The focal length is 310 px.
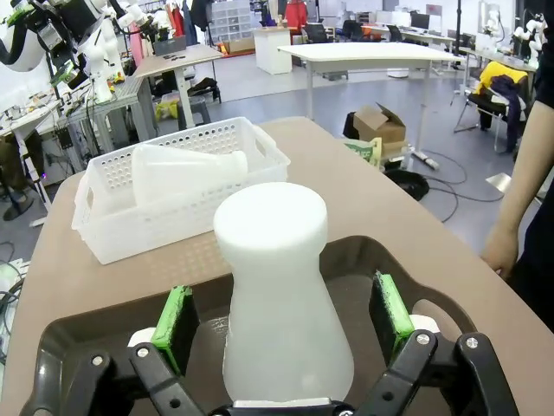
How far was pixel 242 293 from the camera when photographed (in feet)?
0.481

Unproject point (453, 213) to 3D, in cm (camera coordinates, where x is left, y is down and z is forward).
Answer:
(-106.8, -0.9, 171.4)

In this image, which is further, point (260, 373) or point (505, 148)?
point (505, 148)

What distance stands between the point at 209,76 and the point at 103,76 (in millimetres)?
2467

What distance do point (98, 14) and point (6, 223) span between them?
2.873m

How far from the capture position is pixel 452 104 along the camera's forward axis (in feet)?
11.069

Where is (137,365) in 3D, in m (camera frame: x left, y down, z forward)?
(0.043, 0.046, 0.082)

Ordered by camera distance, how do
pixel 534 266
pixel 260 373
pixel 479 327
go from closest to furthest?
pixel 260 373 → pixel 479 327 → pixel 534 266

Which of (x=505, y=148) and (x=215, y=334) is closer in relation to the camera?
(x=215, y=334)

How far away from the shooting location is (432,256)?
0.339 metres

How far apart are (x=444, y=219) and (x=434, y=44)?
15.555 ft

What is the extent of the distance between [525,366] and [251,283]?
28.0cm

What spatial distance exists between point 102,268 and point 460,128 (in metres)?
3.303

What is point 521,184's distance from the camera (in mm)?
422

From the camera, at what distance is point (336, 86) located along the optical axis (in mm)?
4131

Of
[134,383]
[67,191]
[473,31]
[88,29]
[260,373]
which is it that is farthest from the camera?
[473,31]

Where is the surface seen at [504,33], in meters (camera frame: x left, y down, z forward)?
(-3.687, -2.957, 3.516)

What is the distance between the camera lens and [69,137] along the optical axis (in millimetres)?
1810

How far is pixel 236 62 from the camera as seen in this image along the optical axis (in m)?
5.903

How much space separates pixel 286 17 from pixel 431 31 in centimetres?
286.5

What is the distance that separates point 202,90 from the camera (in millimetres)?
3579

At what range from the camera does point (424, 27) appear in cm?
498.1

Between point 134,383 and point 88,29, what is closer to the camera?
point 134,383
